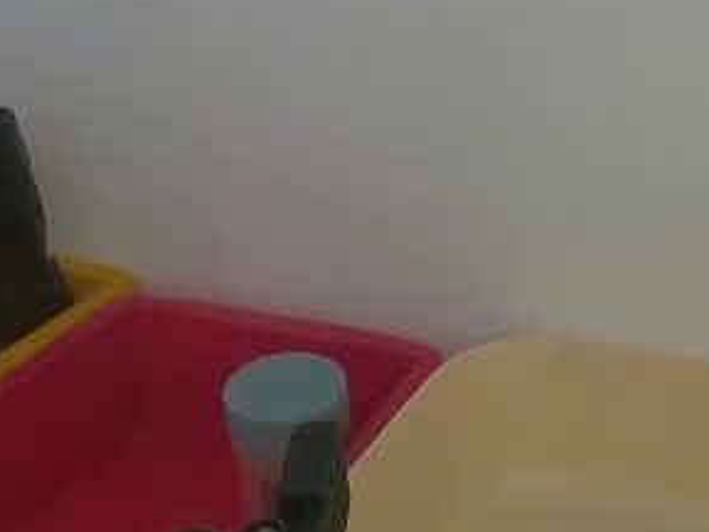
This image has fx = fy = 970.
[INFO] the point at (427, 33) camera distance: 40 cm
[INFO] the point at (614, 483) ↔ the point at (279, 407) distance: 16 cm
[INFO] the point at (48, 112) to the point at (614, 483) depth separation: 9 cm
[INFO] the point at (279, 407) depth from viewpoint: 39 cm
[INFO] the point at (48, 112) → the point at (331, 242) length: 16 cm
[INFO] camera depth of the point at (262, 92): 46 cm
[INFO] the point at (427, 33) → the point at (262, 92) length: 9 cm
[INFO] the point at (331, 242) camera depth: 48 cm
